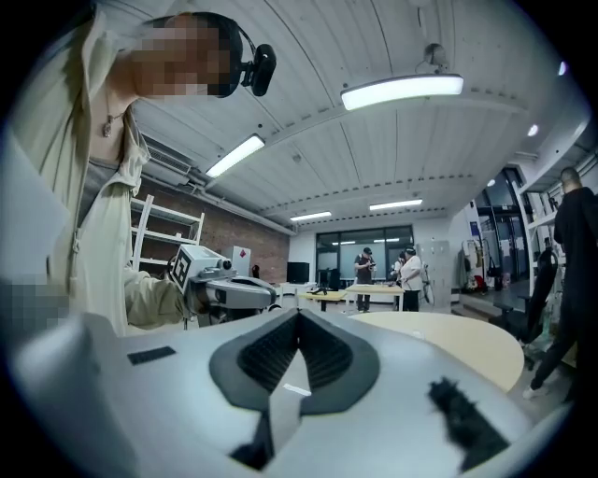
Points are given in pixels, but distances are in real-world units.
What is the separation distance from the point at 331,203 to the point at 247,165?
6.609 ft

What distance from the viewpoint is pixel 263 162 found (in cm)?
233.7

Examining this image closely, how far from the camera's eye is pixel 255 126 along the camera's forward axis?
1.58 m

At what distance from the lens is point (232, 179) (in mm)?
2769

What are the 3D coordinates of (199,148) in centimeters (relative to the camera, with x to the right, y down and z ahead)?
(-168.5, -151.1, 181.9)

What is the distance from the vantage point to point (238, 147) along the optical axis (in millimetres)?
1513

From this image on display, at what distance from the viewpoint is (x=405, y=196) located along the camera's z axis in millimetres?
3004

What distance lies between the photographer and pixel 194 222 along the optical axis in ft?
8.23

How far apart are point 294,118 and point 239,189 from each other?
7.227 ft

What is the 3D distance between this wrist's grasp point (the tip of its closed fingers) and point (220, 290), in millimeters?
144

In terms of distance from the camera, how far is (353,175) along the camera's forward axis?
2593 mm

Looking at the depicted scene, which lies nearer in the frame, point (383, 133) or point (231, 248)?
point (383, 133)

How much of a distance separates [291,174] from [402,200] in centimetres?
246.1

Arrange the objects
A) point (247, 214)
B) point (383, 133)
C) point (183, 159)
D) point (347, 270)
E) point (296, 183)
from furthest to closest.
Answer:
point (347, 270) > point (247, 214) > point (296, 183) > point (183, 159) > point (383, 133)

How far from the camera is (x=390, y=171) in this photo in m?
2.31

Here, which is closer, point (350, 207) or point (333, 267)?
point (350, 207)

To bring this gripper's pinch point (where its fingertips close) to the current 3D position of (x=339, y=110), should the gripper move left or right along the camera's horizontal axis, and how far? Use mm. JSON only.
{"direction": "right", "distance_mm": 452}

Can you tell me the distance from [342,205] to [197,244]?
367.3cm

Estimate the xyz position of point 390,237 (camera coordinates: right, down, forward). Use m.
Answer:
(2.998, -0.051, 4.251)

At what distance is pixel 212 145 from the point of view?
1799mm

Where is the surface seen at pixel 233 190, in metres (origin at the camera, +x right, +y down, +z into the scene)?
(-1.674, -1.203, 3.219)

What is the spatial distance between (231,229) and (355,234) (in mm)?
4017

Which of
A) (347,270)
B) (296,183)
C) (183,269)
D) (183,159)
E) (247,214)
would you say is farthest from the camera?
(347,270)

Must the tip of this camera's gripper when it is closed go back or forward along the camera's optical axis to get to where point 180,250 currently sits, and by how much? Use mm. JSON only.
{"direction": "forward", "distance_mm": 112}

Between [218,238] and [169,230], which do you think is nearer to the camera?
[169,230]

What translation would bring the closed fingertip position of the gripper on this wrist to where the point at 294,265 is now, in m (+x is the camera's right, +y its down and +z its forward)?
(-0.119, 0.550, 3.052)

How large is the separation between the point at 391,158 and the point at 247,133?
2347mm
